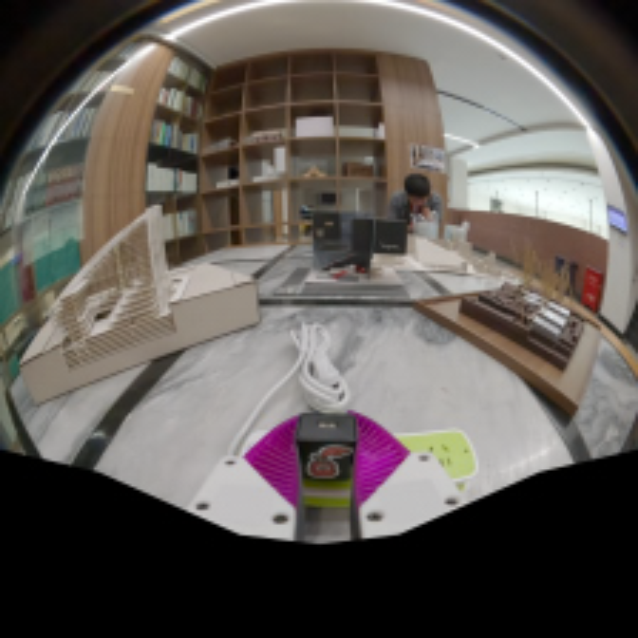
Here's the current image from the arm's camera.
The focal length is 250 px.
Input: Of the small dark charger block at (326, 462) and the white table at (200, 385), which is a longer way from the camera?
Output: the white table
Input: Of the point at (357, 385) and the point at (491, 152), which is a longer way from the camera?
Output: the point at (491, 152)
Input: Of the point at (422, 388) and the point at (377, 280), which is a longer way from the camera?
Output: the point at (377, 280)
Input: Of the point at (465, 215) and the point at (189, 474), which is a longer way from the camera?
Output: the point at (465, 215)
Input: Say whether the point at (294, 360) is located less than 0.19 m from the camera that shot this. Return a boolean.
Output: false
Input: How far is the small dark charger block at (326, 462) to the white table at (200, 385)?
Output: about 0.242 m
